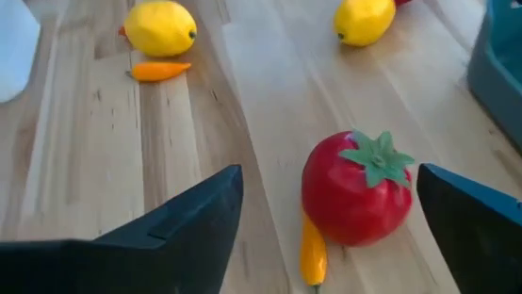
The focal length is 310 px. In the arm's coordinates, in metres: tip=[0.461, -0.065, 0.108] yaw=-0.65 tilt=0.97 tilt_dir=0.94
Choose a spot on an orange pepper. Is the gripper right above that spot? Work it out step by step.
Orange pepper: at (311, 252)
Spot straight below the gripper: (330, 237)
Error right in the image ≈ -0.012 m
Error up in the image ≈ -0.003 m
Image right, in the arm's axes = (cos(yaw), sin(yaw)) = (cos(-0.65), sin(-0.65)) = (0.796, -0.605)
Image up, in the arm's axes = (-sin(yaw), cos(yaw)) = (0.605, 0.796)
Move = error right × image right + error up × image up = -0.012 × (0.796, -0.605) + (-0.003) × (0.605, 0.796) = (-0.011, 0.005) m
New position = tip + move = (0.461, -0.065) + (-0.011, 0.005) = (0.450, -0.060) m
Distance to move = √((-0.011)² + 0.005²) = 0.012 m
Lined up (within 0.02 m)? 0.012 < 0.02, so yes
